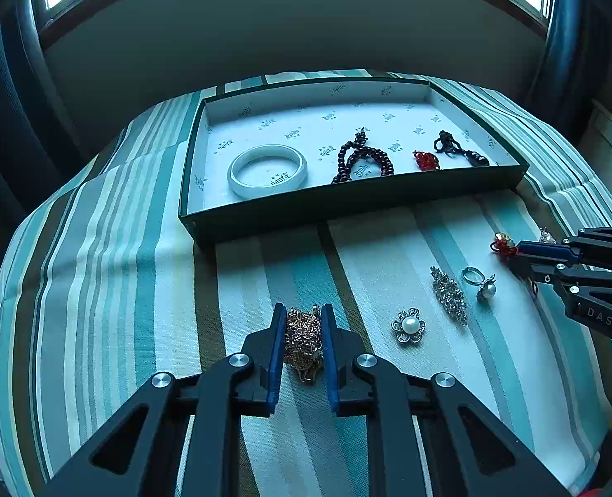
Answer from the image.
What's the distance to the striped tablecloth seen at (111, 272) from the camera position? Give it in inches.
6.4
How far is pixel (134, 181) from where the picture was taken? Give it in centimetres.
22.8
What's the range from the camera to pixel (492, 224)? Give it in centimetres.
18.1
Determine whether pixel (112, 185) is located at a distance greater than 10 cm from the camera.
yes
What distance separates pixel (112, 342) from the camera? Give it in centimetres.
13.2
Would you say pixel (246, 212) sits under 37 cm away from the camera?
yes
